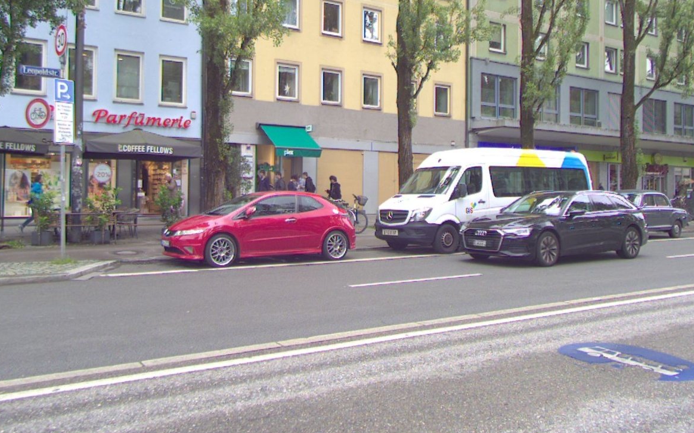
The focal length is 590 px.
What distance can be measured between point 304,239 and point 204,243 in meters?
2.19

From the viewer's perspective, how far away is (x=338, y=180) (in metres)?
24.3

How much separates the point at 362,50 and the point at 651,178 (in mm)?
24626

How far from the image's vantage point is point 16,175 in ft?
63.7

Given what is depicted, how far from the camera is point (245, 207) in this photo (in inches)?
450

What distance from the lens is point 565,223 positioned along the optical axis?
12559mm

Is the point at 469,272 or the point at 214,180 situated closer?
the point at 469,272

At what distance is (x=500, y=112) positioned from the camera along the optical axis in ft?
97.1

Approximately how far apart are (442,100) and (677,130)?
18.1m

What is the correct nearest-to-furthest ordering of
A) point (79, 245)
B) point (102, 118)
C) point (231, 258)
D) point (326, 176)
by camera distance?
point (231, 258)
point (79, 245)
point (102, 118)
point (326, 176)

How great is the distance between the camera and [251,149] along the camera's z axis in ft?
78.0

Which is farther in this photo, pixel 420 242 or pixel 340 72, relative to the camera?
pixel 340 72

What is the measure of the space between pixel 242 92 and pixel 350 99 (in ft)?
17.7

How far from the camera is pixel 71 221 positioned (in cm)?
1373

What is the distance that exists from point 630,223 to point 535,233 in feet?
10.6

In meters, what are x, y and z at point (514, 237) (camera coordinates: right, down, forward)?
(3.35, 0.39, 12.26)

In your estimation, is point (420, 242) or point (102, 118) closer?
point (420, 242)

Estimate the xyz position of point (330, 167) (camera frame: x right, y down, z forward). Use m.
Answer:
(-0.77, -2.11, 26.01)

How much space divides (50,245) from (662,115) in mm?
40228

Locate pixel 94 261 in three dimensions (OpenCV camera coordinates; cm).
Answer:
(-467, 81, 1058)

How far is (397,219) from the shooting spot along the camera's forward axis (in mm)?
14268

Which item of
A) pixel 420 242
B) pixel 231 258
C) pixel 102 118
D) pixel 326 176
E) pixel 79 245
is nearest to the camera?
pixel 231 258

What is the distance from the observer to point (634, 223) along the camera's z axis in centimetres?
1407
